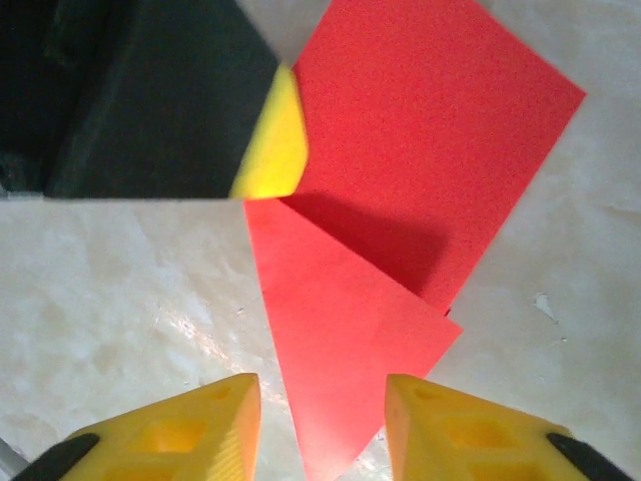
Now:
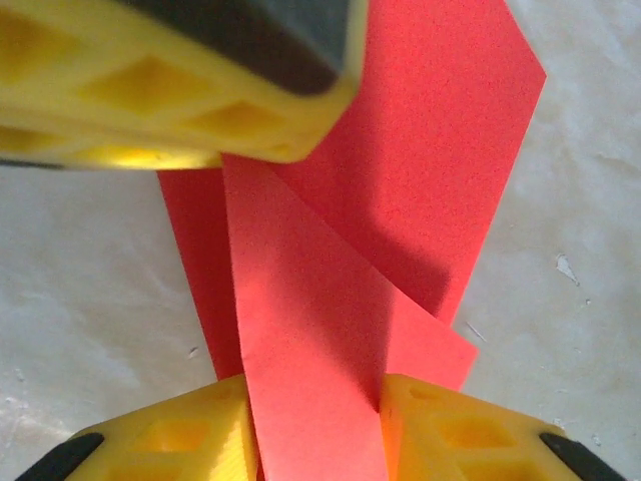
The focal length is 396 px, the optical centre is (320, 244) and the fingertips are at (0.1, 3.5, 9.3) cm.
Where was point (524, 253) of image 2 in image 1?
[501, 286]
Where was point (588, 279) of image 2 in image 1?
[569, 319]
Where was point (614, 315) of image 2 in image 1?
[593, 356]
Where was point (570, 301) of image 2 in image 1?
[544, 335]
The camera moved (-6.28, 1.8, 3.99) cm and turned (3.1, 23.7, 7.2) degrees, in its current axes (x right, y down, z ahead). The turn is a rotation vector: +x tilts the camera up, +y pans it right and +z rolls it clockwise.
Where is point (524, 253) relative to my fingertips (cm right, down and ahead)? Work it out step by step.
In image 1: (501, 286)
Lens distortion: small
With the camera's turn undone = (501, 286) rotated by (-3.1, -23.7, -7.2) degrees = (331, 292)
Shift in x = 331 - 524 = -193 px
Pixels from centre = 331 - 320 = 11 px
Depth = (focal length * move right - pixels from centre * move ahead) / shift = (396 * (-6.28) - 11 * 3.99) / (-193) = (-2486.88 - 43.89) / (-193) = -2530.77 / (-193) = 13.1 cm
Right of the camera = (x - centre x) * depth / focal length = (524 - 320) * 13.1 / 396 = 6.7 cm
Down from the camera = (y - centre y) * depth / focal length = (253 - 244) * 13.1 / 396 = 0.3 cm
Offset = (right, down, depth) - fingertips = (6.7, 0.3, 13.1) - (0.1, 3.5, 9.3) = (6.6, -3.2, 3.8) cm
Would closing now pinch that exact spot? no
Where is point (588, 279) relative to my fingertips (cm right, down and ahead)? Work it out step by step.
In image 1: (569, 319)
Lens distortion: small
With the camera's turn undone = (569, 319) rotated by (-3.1, -23.7, -7.2) degrees = (388, 311)
Shift in x = 388 - 588 = -200 px
Pixels from centre = 388 - 320 = 68 px
Depth = (focal length * move right - pixels from centre * move ahead) / shift = (396 * (-6.28) - 68 * 3.99) / (-200) = (-2486.88 - 271.32) / (-200) = -2758.2 / (-200) = 13.8 cm
Right of the camera ~ 9.5 cm
Down from the camera ~ 1.2 cm
Offset = (right, down, depth) - fingertips = (9.5, 1.2, 13.8) - (0.1, 3.5, 9.3) = (9.4, -2.3, 4.5) cm
Would closing now pinch that exact spot? no
